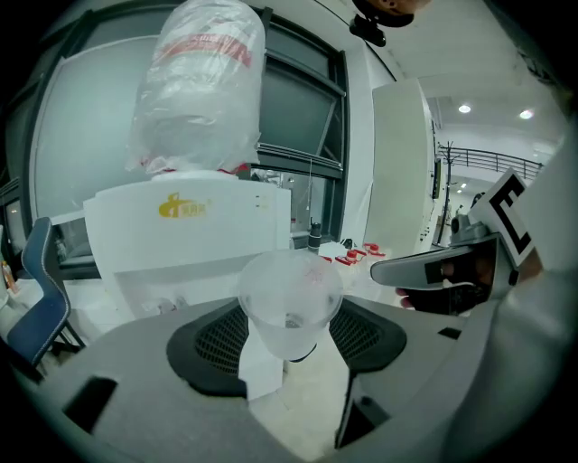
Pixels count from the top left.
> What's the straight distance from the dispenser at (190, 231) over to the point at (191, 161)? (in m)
About 0.13 m apart.
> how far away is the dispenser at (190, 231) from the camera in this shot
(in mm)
142 mm, roughly.
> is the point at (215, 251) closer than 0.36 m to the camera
Yes
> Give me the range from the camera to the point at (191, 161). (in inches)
Depth: 7 in.
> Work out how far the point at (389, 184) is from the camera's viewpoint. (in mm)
The point at (389, 184) sits about 848 mm away.
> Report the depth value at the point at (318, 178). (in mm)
I'd estimate 1428 mm.
